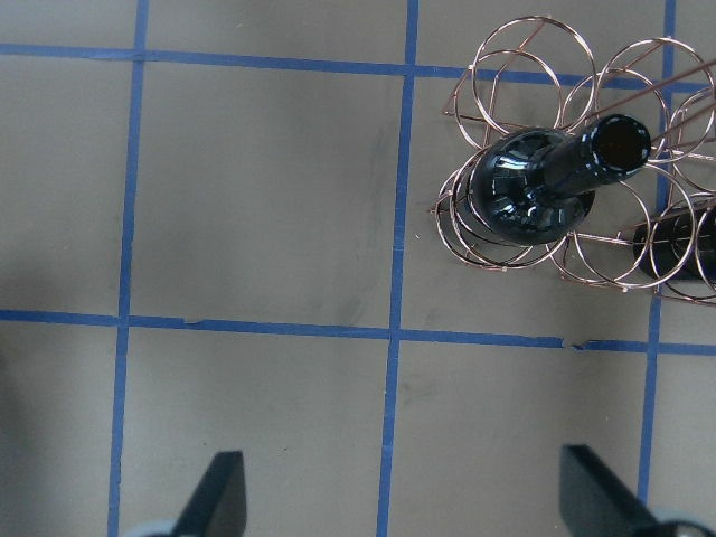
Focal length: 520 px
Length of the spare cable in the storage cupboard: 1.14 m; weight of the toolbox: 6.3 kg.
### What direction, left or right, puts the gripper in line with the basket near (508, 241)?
right

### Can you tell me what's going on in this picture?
Seen from above, a dark glass bottle sits in a coppery wire rack on a grey surface marked with blue tape, with dark gripper fingertips at the bottom edge.

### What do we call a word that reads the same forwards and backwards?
It is called a palindrome.

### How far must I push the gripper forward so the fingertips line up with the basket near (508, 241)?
about 170 mm

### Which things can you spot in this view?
I can see a dark bottle, a coppery wire rack, another dark object in the rack, blue tape lines, a grey surface and the gripper's fingertips.

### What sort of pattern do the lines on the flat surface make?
The blue lines cross to form a grid of large squares.

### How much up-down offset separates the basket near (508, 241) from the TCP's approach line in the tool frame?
60 mm up

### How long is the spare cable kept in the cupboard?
1.14 m

